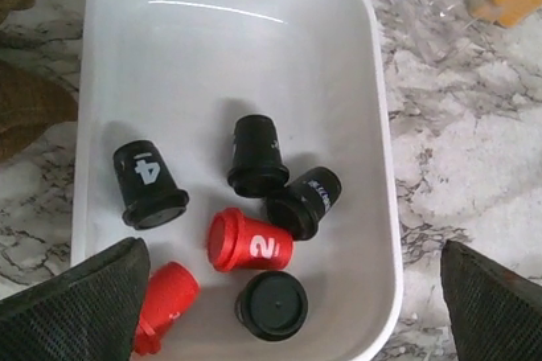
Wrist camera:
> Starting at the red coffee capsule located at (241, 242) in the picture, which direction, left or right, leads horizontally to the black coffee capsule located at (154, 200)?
Left
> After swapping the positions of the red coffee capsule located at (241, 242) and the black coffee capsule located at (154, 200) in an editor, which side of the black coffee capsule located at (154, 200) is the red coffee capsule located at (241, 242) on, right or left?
Left
